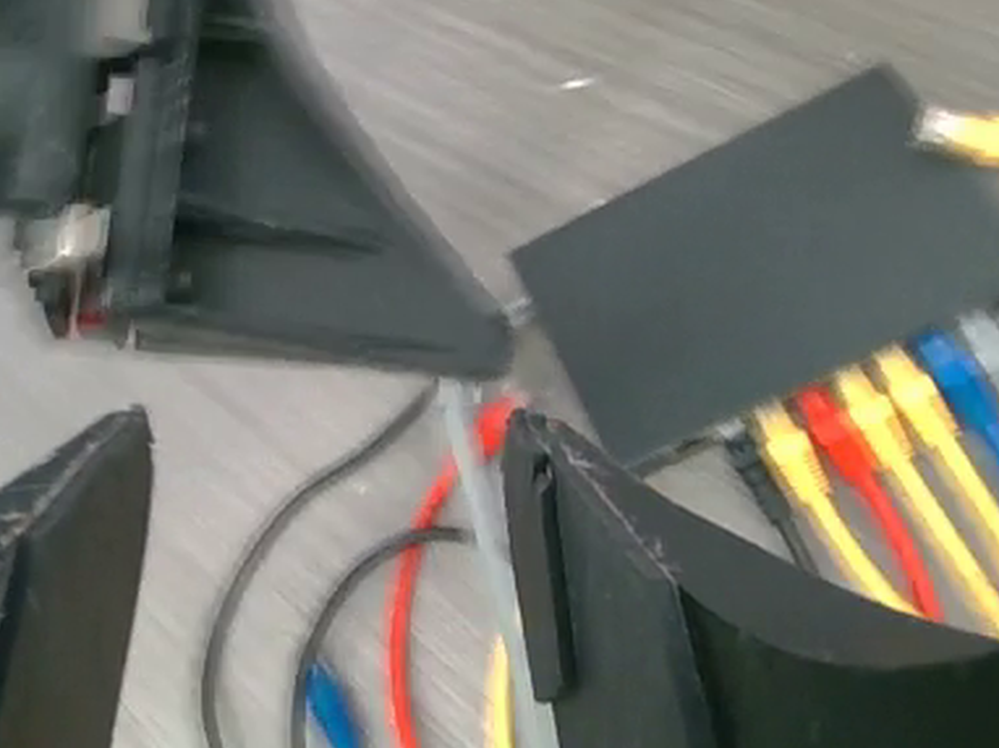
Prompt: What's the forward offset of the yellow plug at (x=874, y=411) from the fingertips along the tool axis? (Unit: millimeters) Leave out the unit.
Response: 114

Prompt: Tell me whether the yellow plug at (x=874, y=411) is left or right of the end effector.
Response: right

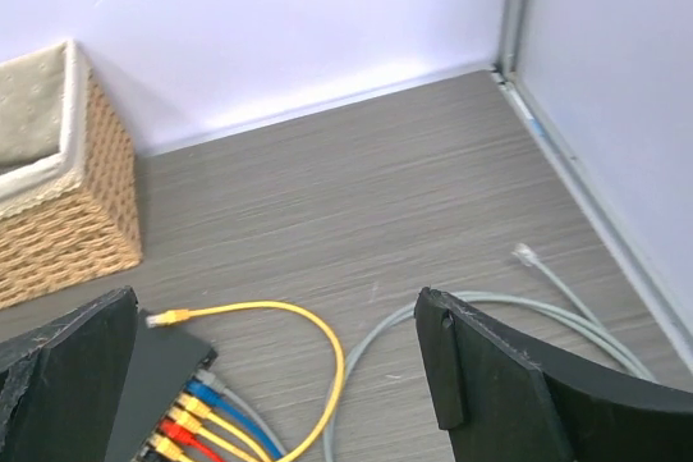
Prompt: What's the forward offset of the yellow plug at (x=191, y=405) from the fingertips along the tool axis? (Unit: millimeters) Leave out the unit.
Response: 107

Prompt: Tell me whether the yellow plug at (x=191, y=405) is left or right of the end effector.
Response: left

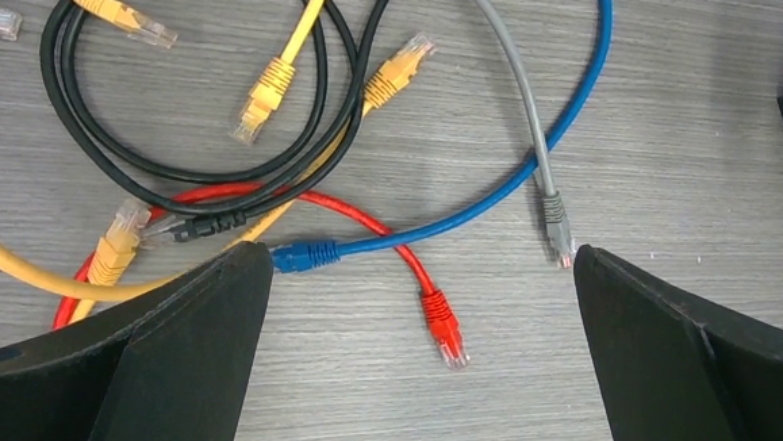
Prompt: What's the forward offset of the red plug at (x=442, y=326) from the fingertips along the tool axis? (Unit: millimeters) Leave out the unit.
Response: 40

